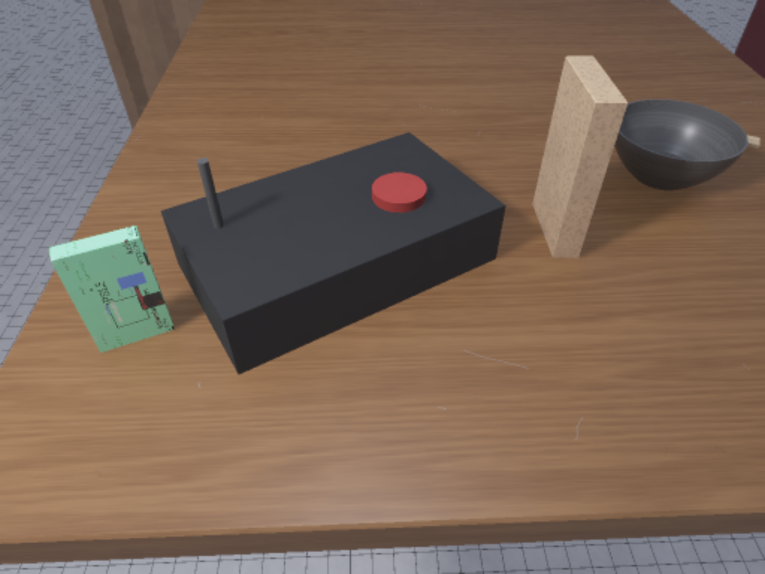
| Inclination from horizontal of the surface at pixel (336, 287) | 90° |
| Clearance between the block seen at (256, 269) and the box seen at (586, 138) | 4 cm |
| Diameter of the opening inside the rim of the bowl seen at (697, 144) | 10 cm |
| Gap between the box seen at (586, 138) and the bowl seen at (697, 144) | 6 cm |
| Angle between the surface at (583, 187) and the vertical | 0° |
